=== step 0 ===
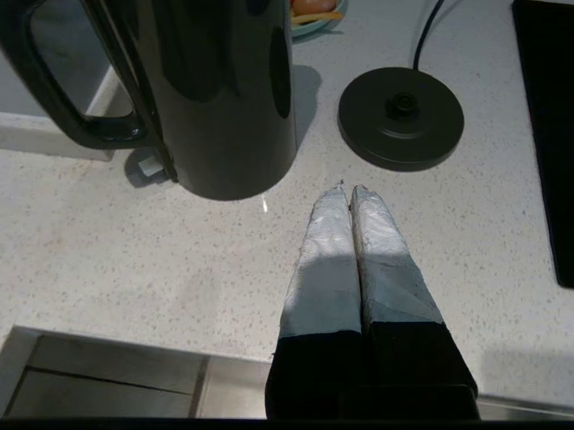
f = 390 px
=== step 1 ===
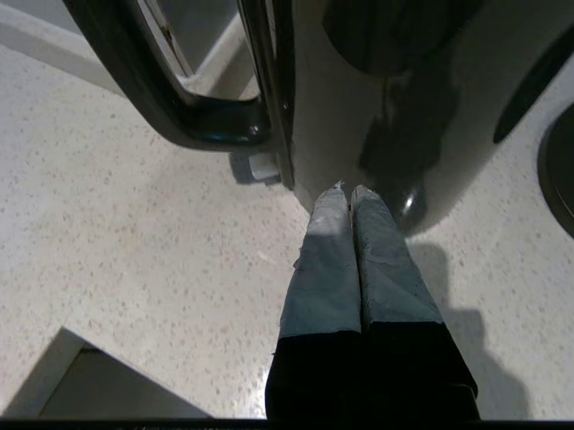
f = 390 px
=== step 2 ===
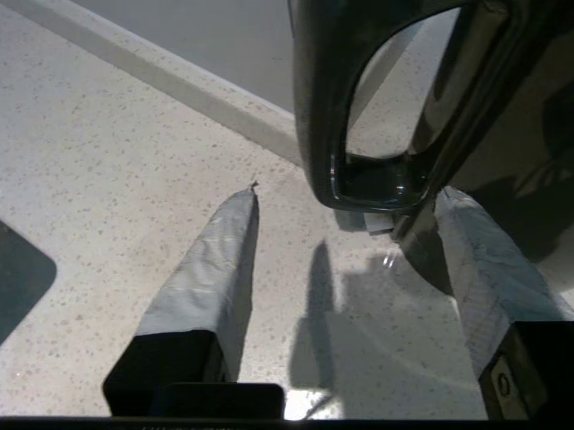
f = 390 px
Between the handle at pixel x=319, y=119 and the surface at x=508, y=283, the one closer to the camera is the surface at x=508, y=283.
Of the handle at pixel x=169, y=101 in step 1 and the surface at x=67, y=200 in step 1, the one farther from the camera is the surface at x=67, y=200 in step 1.
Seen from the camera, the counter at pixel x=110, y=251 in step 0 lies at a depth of 380 millimetres.
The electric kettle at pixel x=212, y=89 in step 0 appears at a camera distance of 263 millimetres.
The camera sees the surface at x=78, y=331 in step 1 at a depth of 280 millimetres.
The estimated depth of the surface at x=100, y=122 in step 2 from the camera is 349 millimetres.
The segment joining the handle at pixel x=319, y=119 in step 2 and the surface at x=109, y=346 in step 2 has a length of 237 millimetres.
